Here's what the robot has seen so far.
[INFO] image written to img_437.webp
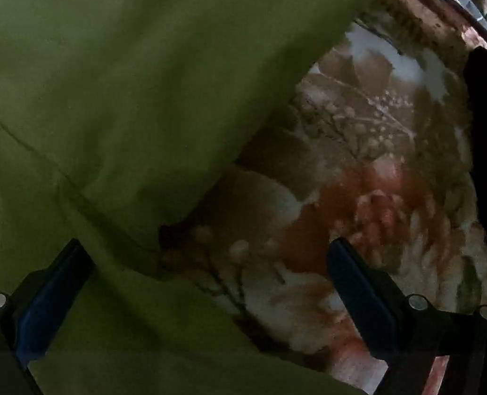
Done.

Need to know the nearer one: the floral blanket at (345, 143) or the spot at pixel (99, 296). the spot at pixel (99, 296)
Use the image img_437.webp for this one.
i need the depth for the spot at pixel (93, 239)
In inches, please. ~3.9 inches
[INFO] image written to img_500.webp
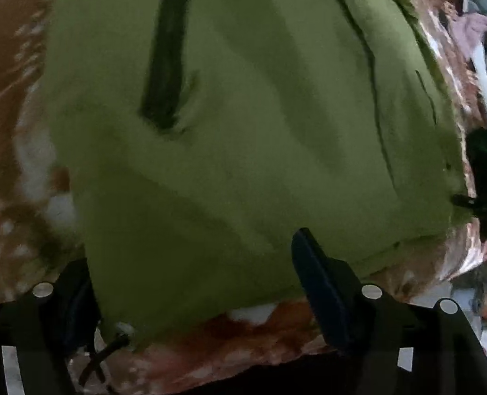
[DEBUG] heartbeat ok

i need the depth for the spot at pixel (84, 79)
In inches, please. ~4.6 inches
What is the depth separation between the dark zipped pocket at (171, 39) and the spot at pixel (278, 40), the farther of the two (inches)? ~2.5 inches
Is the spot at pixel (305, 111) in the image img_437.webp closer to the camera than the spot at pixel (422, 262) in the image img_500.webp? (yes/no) yes
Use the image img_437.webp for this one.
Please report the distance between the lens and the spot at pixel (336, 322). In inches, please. ~5.6 inches
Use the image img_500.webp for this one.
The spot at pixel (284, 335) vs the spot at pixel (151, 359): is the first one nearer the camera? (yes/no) no
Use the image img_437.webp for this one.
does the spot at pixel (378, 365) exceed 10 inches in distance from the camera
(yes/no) no
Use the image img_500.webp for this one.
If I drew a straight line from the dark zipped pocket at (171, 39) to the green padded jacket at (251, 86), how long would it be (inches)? ~2.5 inches
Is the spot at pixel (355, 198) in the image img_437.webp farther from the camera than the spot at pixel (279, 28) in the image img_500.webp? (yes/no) no
